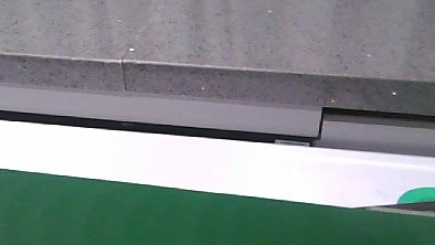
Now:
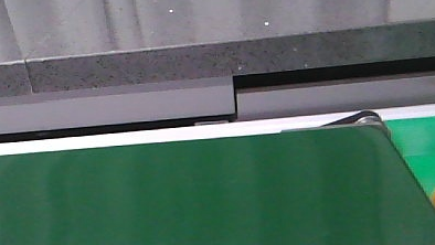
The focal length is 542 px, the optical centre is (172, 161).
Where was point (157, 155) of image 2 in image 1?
[243, 212]
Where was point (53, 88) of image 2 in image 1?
[144, 90]
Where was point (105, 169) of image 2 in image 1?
[193, 220]
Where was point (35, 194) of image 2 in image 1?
[128, 239]
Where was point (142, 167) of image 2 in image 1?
[229, 225]
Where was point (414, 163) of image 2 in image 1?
out of view
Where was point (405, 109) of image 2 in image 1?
out of view
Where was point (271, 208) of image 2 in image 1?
out of view
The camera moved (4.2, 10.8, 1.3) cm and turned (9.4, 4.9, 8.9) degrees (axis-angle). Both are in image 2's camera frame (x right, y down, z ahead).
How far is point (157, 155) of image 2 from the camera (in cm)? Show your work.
In image 1: (243, 212)
Lens distortion: small
Without the rotation = (243, 212) rotated by (-9.4, -4.9, -8.9) degrees = (212, 294)
Shift in y = 294 - 155 = 139 px
Pixels from centre = 294 - 161 = 133 px
Depth = (focal length * move down - pixels from centre * move ahead) / shift = (542 * 10.8 - 133 * 1.3) / 139 = (5853.6 - 172.9) / 139 = 5680.7 / 139 = 40.9 cm
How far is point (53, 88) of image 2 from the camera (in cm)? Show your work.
In image 1: (144, 90)
Lens distortion: small
Without the rotation = (144, 90) rotated by (-9.4, -4.9, -8.9) degrees = (94, 188)
Shift in y = 188 - 88 = 100 px
Pixels from centre = 188 - 161 = 27 px
Depth = (focal length * move down - pixels from centre * move ahead) / shift = (542 * 10.8 - 27 * 1.3) / 100 = (5853.6 - 35.1) / 100 = 5818.5 / 100 = 58.2 cm
